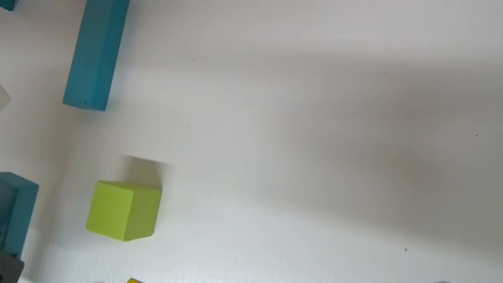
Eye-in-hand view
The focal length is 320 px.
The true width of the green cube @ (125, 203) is 4 cm.
